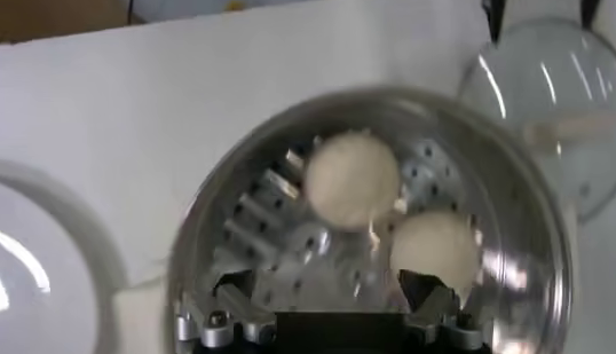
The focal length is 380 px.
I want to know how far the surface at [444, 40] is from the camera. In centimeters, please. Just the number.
49.0

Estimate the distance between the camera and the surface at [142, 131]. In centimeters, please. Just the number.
43.3

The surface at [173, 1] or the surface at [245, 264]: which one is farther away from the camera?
surface at [173, 1]

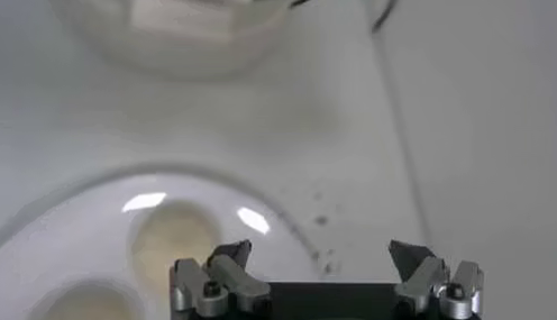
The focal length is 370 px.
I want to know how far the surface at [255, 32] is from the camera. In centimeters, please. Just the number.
41.6

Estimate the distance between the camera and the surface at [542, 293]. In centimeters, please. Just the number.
39.8

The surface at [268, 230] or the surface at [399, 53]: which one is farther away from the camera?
surface at [399, 53]

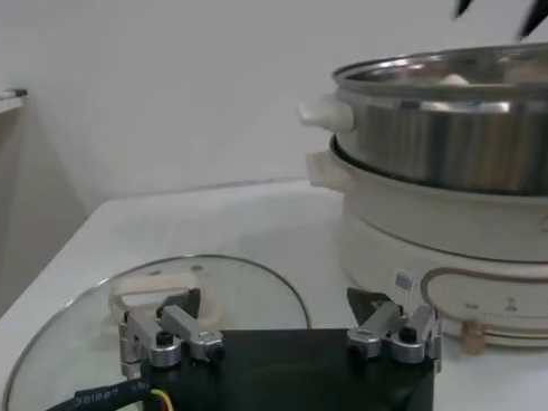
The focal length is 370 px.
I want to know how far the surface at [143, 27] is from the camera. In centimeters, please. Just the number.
59.2

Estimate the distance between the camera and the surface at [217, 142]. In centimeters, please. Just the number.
68.0

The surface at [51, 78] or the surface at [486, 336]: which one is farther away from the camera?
surface at [51, 78]

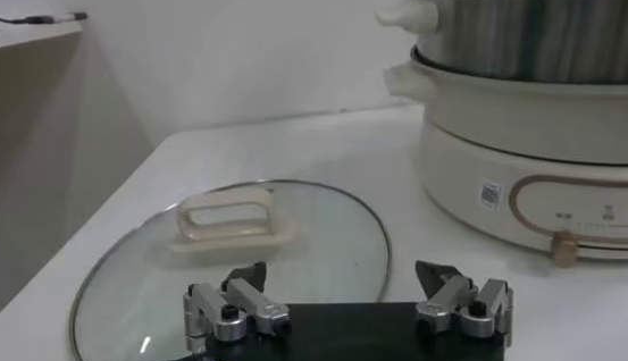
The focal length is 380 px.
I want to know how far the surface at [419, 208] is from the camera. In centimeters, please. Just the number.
39.2

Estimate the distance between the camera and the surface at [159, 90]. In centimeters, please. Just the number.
68.0

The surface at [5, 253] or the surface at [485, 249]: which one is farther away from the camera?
surface at [5, 253]

